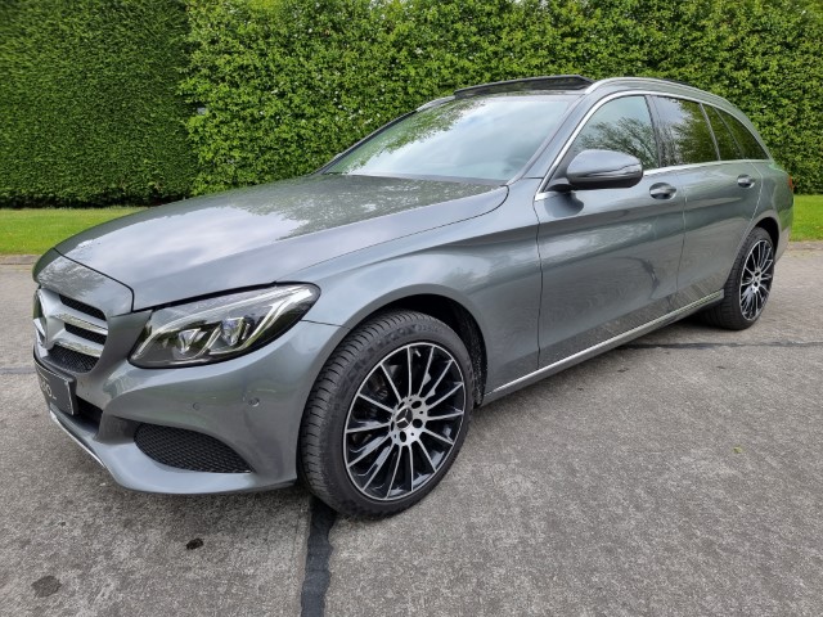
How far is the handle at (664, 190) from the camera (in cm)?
255.9
